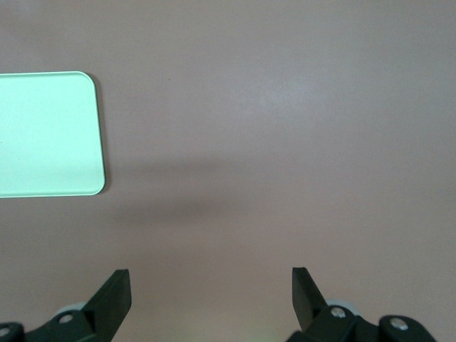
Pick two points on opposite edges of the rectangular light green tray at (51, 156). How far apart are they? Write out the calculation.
True size ≈ 26.7 cm
Edges: (48, 73), (52, 195)
Size in pixels = √((52 − 48)² + (195 − 73)²) = 122 px
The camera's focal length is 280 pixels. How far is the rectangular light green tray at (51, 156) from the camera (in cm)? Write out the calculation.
Depth = focal length × true size ÷ size in pixels = 280 × 26.7 ÷ 122 = 61.3 cm
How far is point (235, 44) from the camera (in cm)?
56.2
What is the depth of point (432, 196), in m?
0.61
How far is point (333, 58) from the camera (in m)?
0.56
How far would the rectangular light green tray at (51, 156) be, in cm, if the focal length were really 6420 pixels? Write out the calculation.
Depth = focal length × true size ÷ size in pixels = 6420 × 26.7 ÷ 122 = 1405.0 cm
